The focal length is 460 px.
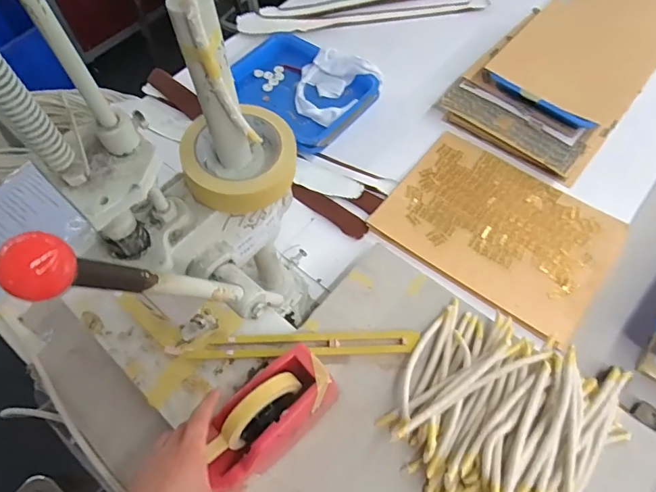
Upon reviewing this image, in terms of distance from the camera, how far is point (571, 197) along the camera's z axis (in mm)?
782

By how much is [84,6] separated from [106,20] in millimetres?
102

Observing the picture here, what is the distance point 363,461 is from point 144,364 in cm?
31.3

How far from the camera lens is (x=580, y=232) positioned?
2.476ft

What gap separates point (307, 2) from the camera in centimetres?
105.7

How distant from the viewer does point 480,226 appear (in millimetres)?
764

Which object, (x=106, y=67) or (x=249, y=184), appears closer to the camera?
(x=249, y=184)

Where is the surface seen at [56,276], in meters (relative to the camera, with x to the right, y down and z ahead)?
(-0.137, 0.015, 0.228)

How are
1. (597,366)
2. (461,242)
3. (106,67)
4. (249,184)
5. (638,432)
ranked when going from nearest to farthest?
1. (249,184)
2. (638,432)
3. (597,366)
4. (461,242)
5. (106,67)

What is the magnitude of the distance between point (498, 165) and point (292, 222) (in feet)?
1.248

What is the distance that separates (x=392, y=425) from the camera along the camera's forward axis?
56.5cm

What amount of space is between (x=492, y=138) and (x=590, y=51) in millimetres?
245

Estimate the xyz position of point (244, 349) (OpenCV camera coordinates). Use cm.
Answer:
(-11.4, 14.0, 61.5)

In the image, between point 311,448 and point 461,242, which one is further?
point 461,242

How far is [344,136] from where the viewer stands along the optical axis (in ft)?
2.806

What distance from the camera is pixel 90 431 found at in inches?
24.64

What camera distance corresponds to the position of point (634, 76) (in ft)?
2.678

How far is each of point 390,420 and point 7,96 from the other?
0.507 m

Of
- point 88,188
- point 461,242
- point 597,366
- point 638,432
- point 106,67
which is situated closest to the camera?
point 88,188

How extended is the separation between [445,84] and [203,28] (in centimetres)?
70.1

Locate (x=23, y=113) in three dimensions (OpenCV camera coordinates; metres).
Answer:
(-0.179, -0.078, 0.264)

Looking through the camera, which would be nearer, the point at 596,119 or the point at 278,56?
the point at 596,119

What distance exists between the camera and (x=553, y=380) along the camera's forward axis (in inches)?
21.02
